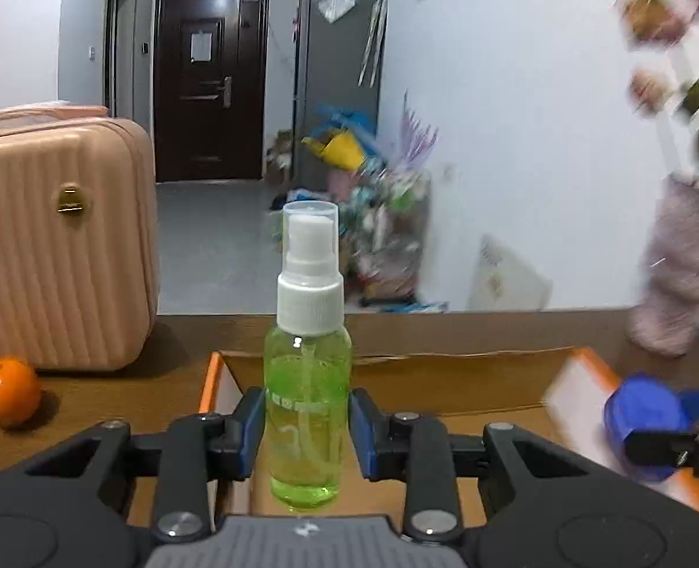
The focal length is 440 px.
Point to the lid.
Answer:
(646, 416)

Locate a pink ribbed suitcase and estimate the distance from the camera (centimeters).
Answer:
(14, 251), 28.7 centimeters

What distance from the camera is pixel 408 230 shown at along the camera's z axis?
2.051 m

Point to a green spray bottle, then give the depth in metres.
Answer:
(308, 402), 0.128 metres

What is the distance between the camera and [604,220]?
0.914m

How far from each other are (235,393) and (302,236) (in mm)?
237

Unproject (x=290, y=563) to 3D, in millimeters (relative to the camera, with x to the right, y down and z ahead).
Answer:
(-7, 38, 50)

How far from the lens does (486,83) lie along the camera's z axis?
141.3cm

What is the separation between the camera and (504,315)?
0.573 metres

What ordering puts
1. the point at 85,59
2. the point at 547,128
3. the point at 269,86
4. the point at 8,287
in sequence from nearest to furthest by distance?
the point at 8,287 < the point at 547,128 < the point at 85,59 < the point at 269,86

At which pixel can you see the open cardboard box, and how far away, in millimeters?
(457, 384), 362 millimeters

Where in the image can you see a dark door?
(209, 85)

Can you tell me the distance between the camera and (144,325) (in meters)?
0.373

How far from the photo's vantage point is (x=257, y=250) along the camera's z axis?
9.118 ft

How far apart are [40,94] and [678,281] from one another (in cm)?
279.8

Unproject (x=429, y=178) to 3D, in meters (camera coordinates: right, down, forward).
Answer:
(0.377, -0.488, 1.970)

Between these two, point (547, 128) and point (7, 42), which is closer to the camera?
point (547, 128)

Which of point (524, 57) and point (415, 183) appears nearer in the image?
point (524, 57)

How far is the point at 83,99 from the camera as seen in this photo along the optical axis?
227.2 cm

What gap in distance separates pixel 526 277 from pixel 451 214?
0.601 meters

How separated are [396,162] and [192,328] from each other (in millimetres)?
2122

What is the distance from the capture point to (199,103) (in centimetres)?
402.4
